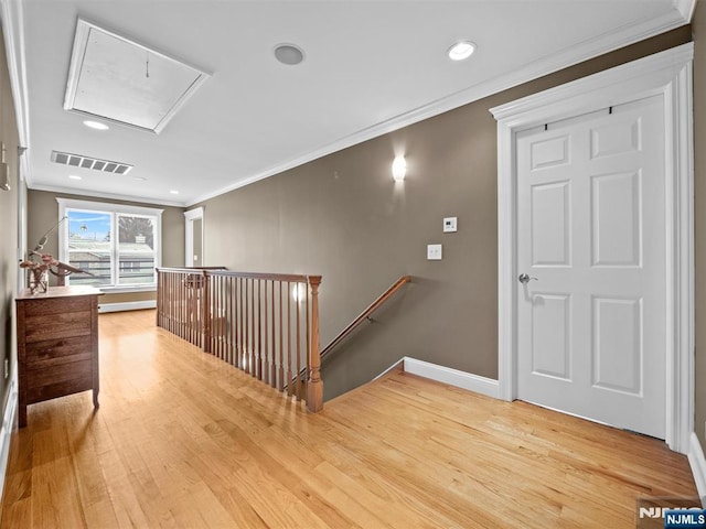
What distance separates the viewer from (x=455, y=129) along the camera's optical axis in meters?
2.65

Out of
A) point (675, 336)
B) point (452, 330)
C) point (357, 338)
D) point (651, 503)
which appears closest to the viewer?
point (651, 503)

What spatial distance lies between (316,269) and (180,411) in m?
2.21

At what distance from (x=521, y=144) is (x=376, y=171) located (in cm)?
136

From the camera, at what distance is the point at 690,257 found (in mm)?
1682

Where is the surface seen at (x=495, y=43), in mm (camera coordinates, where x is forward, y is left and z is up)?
(1998, -895, 1386)

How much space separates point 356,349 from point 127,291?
5.63m

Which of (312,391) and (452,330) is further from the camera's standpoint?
(452,330)

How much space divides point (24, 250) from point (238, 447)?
5052 mm

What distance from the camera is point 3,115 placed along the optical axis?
188 centimetres

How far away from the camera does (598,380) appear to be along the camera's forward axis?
6.75 ft

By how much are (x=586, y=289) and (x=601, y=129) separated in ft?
3.38

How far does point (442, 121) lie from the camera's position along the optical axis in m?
2.73

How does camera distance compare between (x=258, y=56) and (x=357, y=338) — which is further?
(x=357, y=338)

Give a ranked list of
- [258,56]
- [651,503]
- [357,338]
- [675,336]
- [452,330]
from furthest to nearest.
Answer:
1. [357,338]
2. [452,330]
3. [258,56]
4. [675,336]
5. [651,503]

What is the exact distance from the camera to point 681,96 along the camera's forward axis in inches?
67.6

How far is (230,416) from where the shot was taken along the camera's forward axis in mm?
2129

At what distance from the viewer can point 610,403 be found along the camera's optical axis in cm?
202

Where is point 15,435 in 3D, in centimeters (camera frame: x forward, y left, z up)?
(190, 200, -102)

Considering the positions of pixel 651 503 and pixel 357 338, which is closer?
pixel 651 503

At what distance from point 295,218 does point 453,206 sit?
7.82 ft

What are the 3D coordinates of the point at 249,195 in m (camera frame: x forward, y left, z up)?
(5.28, 1.71, 1.14)

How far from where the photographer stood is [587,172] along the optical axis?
6.82ft
